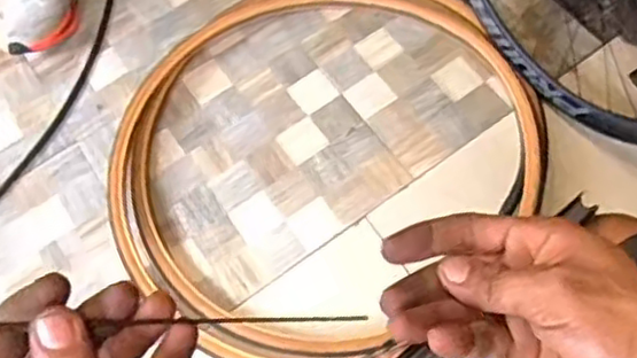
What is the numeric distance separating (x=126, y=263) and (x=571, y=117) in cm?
70.9

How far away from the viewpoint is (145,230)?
1.167 meters

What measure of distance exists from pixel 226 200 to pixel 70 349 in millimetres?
882

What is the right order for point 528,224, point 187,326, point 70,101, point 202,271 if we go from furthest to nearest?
point 70,101 > point 202,271 > point 528,224 > point 187,326

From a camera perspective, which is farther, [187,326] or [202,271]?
[202,271]

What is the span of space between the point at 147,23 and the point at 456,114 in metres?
0.573

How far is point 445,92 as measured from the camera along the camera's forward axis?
1211mm

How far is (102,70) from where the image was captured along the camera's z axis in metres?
1.318

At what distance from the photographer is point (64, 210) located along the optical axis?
1.223 m

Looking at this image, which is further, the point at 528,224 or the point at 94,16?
the point at 94,16

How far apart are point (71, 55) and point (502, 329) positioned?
44.10 inches

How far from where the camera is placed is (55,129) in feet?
4.261

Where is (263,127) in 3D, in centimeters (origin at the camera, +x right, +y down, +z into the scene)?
(-9.0, -8.4, 123.3)

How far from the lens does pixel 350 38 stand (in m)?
1.284

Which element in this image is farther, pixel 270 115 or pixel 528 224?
pixel 270 115

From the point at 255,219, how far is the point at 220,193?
7.2cm

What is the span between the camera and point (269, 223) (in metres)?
1.160

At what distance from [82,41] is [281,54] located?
0.356m

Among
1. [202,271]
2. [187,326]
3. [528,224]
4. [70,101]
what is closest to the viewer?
[187,326]

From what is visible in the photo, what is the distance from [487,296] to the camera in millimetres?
368

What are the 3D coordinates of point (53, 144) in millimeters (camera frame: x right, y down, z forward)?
(-442, -60, 1289)

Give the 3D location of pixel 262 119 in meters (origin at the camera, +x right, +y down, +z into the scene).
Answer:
(-0.092, -0.098, 1.238)

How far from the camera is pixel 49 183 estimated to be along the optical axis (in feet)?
4.113
